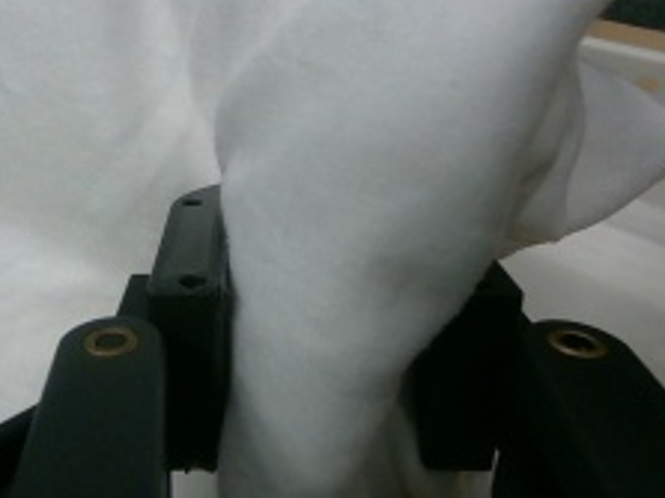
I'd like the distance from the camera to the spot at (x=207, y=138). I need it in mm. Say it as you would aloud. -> Ninety-three millimetres.
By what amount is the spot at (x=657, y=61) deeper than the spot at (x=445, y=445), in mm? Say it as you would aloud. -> Two hundred twelve millimetres.
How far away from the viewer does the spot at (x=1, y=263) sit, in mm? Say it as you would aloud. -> One hundred one millimetres.
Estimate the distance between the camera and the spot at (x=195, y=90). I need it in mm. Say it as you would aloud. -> Ninety-two millimetres.
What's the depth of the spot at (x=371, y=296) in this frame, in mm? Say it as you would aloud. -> Sixty-four millimetres.
